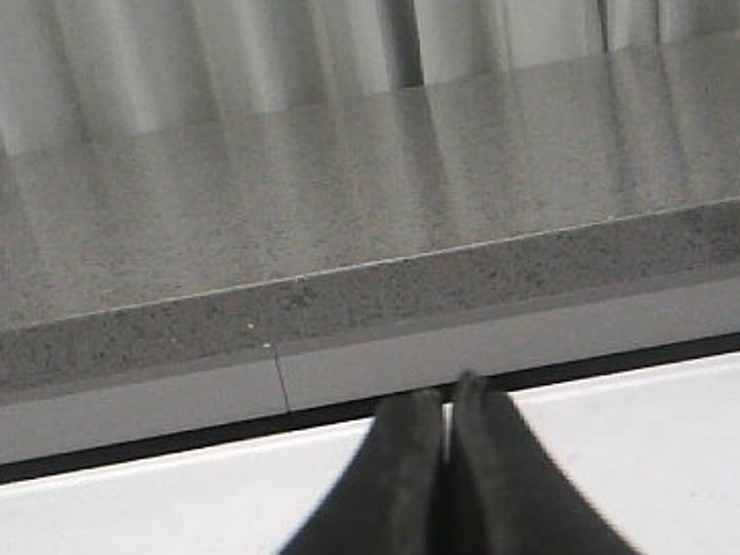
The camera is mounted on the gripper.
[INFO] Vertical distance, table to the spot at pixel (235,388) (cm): 3.1
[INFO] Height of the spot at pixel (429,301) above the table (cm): 6.6
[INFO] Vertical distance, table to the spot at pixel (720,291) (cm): 3.6
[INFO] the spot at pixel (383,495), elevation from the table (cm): 22.6
